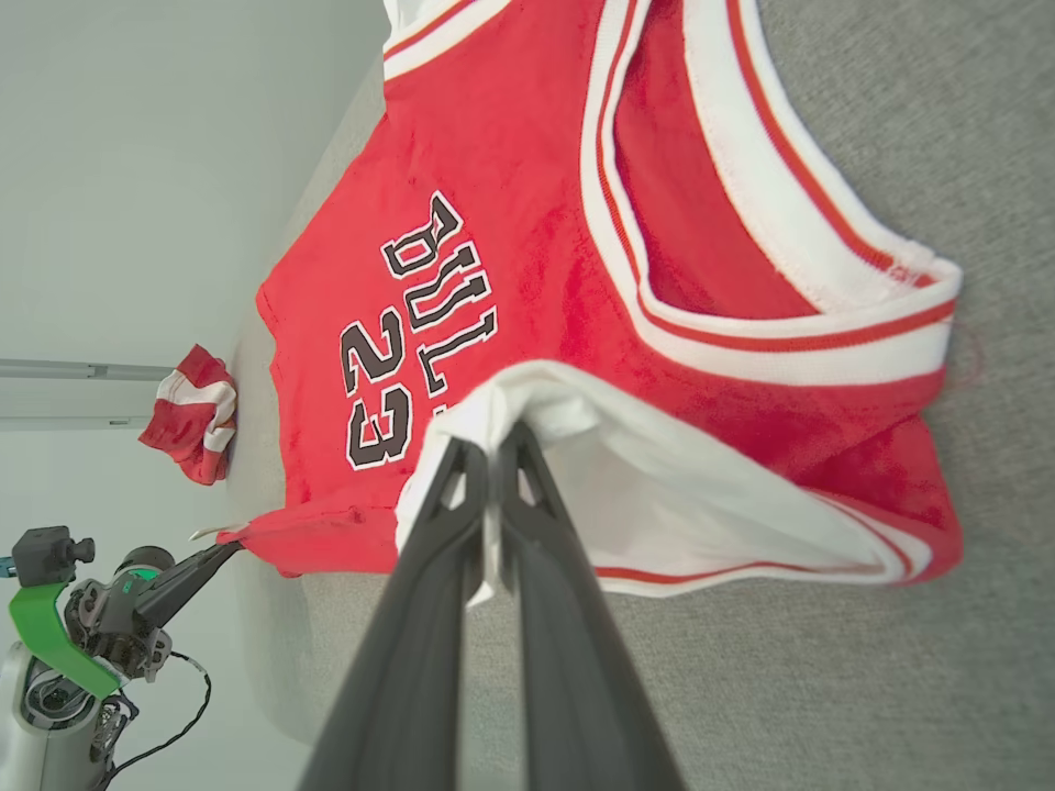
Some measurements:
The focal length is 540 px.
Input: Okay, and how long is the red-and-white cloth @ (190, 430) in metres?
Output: 0.13 m.
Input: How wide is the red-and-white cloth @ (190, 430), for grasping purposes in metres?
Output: 0.09 m.
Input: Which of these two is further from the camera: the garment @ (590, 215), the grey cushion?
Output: The garment.
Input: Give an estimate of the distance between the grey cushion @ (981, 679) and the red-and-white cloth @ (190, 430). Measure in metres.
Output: 0.63 m.
